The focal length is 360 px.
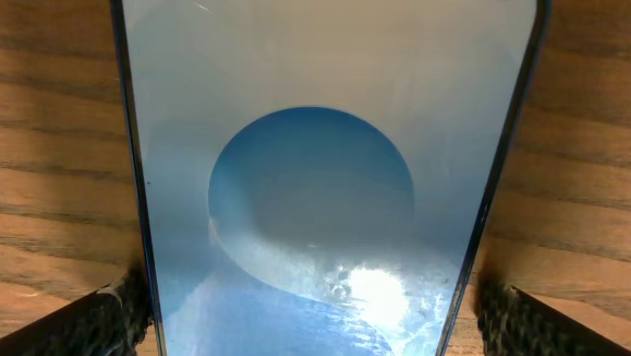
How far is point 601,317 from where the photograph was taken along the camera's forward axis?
0.320 ft

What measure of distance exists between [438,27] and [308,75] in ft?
0.079

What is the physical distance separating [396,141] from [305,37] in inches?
1.03

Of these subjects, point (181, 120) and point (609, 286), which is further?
point (609, 286)

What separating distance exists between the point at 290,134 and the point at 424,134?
1.04 inches

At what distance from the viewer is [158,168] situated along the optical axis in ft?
0.241

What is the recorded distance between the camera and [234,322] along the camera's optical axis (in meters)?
0.090

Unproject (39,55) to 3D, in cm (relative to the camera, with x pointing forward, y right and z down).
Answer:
(7.1, -5.6, -2.5)

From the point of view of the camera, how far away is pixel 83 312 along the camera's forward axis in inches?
2.93

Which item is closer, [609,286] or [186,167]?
[186,167]

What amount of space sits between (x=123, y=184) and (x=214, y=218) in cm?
2.4

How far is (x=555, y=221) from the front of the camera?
0.281 feet

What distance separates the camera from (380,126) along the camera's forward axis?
0.069 meters

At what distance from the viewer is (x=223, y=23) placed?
0.201ft

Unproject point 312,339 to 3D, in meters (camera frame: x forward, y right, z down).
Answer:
(0.092, -0.001, 0.042)

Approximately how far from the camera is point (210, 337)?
92mm

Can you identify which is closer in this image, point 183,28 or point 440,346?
point 183,28

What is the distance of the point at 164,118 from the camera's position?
2.71 inches

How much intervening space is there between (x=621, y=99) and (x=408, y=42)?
0.050 metres

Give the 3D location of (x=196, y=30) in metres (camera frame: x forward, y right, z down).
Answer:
(0.062, -0.021, -0.026)
